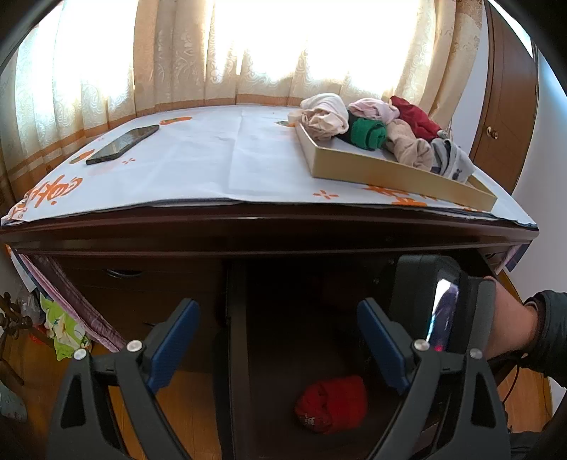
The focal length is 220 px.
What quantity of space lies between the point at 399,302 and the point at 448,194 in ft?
0.569

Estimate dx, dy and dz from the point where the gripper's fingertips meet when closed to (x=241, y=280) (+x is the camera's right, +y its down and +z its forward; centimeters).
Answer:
(-3.2, 0.0, 6.1)

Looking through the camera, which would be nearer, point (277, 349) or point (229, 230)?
point (229, 230)

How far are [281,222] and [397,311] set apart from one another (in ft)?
0.338

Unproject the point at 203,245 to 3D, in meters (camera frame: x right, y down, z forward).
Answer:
(-0.061, 0.003, 0.171)

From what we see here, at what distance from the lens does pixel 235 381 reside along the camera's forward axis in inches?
4.81

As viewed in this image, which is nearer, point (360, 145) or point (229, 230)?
point (229, 230)

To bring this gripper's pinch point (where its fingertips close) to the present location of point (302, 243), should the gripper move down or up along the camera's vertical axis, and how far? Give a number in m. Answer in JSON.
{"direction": "up", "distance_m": 0.034}

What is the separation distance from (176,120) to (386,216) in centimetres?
45.2

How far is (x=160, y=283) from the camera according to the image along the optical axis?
25.8cm

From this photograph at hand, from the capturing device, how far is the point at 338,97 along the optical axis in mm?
253

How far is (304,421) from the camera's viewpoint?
14.3 cm

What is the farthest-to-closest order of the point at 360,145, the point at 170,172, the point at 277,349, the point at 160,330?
1. the point at 360,145
2. the point at 277,349
3. the point at 170,172
4. the point at 160,330

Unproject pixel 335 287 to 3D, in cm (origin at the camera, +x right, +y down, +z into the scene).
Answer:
(7.2, 5.7, 25.9)

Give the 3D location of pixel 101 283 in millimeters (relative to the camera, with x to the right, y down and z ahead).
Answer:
(-271, 65, 249)

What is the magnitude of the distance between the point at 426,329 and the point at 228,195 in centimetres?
17.7

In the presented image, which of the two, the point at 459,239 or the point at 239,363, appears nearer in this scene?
the point at 239,363

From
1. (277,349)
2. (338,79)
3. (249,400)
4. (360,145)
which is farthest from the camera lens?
(338,79)

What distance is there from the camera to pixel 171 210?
145mm

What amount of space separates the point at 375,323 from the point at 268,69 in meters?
0.670

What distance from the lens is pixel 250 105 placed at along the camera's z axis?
56.0 centimetres

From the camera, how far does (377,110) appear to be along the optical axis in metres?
0.246

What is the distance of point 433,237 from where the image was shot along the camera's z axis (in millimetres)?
193

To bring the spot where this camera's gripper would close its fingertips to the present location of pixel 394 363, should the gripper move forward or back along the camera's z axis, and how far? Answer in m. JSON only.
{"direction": "back", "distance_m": 0.066}

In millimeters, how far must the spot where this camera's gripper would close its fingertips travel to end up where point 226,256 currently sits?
74

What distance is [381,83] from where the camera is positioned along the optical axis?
1.681 ft

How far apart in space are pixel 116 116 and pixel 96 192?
1.939 feet
